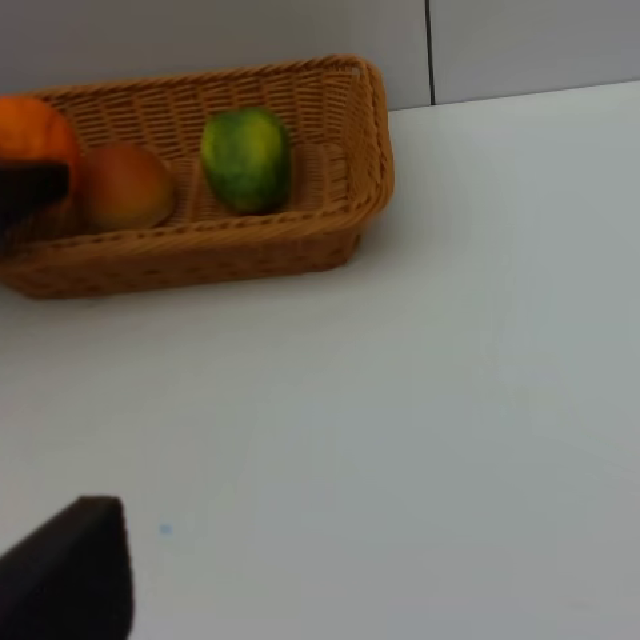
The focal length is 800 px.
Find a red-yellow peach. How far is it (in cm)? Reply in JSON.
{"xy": [127, 184], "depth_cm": 54.6}
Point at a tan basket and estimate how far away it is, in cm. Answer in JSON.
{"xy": [348, 148], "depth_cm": 61.3}
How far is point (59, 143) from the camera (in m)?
0.52
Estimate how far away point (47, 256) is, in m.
0.48
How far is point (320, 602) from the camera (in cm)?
38.9
